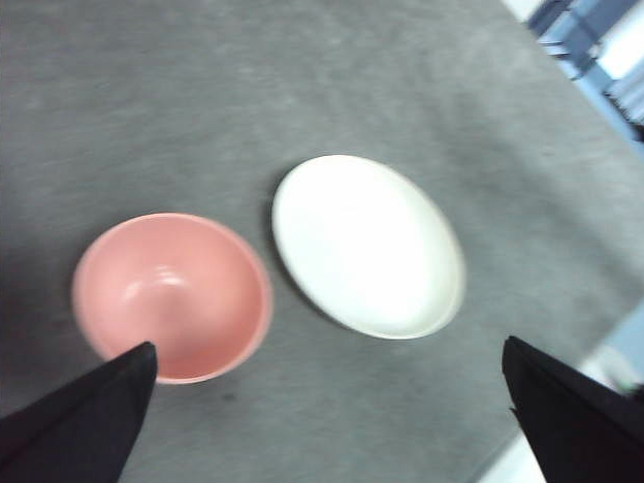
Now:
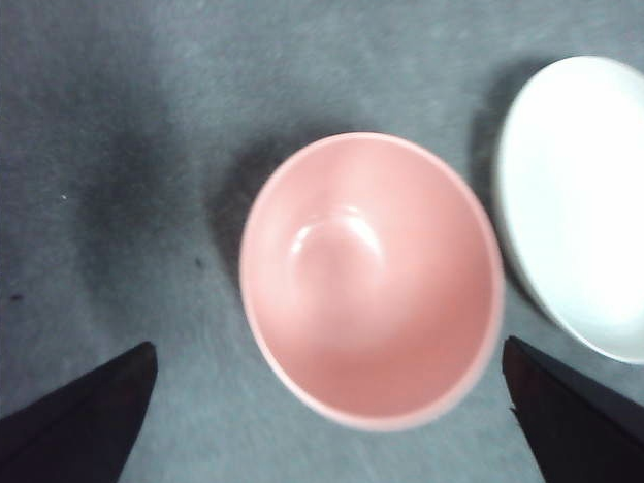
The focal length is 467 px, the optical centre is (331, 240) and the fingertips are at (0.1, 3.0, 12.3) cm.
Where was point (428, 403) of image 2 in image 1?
[226, 365]
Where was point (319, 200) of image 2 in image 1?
[139, 264]
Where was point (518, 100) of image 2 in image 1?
[283, 186]
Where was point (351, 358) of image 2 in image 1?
[177, 362]
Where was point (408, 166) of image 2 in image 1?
[196, 232]
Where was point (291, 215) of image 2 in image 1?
[118, 275]
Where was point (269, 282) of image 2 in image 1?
[108, 321]
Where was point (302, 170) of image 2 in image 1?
[118, 242]
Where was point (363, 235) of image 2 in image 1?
[178, 284]
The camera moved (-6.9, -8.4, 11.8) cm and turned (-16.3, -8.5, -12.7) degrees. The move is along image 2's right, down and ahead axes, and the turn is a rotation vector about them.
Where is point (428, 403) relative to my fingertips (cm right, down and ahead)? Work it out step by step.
Match in image 1: (226, 365)
Lens distortion: small
Corrected for the turn = (226, 365) rotated by (16.3, 8.5, 12.7) degrees = (290, 212)
Parallax in y = 212 - 403 = -191 px
Pixels from centre = 212 - 240 = -28 px
Depth = (focal length × move down - pixels from centre × move ahead) / parallax = (467 × (-8.4) - (-28) × 11.8) / (-191) = (-3922.8 - (-330.4)) / (-191) = -3592.4 / (-191) = 18.8 cm
Right of the camera = (x - centre x) × depth / focal length = (428 - 331) × 18.8 / 467 = 3.9 cm
Down from the camera = (y - centre y) × depth / focal length = (403 - 240) × 18.8 / 467 = 6.6 cm
From the fingertips = (right, down, depth) - fingertips = (3.9, 6.6, 18.8) - (0.1, 3.0, 12.3) = (3.8, 3.6, 6.5) cm
Between the fingers? no
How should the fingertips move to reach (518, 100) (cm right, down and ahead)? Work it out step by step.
Match in image 1: (283, 186)
Lens distortion: small
Corrected for the turn = (283, 186) rotated by (16.3, 8.5, 12.7) degrees = (381, 42)
Parallax in x = 381 - 518 = -137 px
Pixels from centre = 381 - 331 = 50 px
Depth = (focal length × move right - pixels from centre × move ahead) / parallax = (467 × (-6.9) - 50 × 11.8) / (-137) = (-3222.3 - 590) / (-137) = -3812.3 / (-137) = 27.8 cm
Right of the camera ≈ 11.0 cm
Down from the camera ≈ -8.2 cm
From the fingertips = (right, down, depth) - fingertips = (11.0, -8.2, 27.8) - (0.1, 3.0, 12.3) = (10.9, -11.2, 15.5) cm
Between the fingers? no
